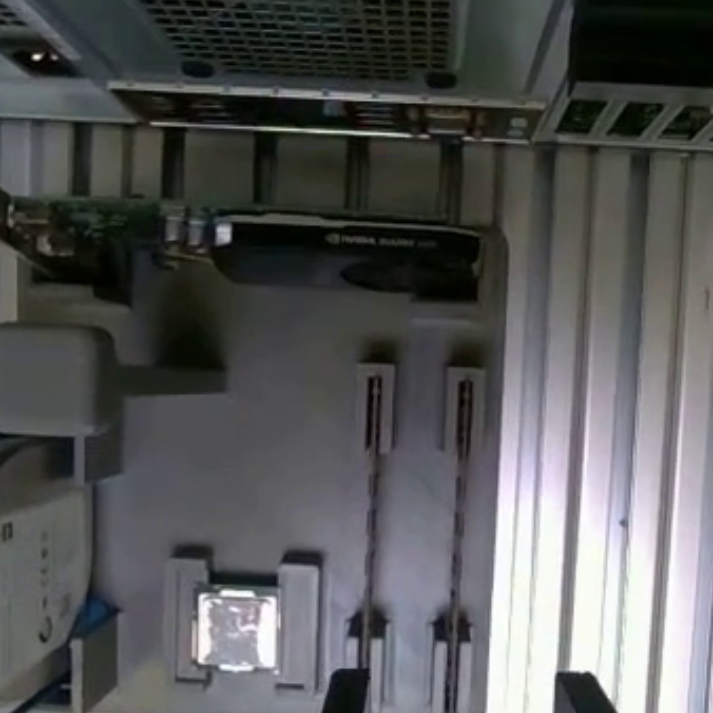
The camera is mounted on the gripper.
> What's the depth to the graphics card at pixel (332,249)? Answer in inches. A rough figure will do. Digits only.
11
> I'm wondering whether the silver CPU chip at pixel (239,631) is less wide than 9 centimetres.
yes
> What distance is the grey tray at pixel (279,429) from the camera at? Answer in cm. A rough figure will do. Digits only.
35
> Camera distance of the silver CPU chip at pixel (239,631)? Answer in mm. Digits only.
347
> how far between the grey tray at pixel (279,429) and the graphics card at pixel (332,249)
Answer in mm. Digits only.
100
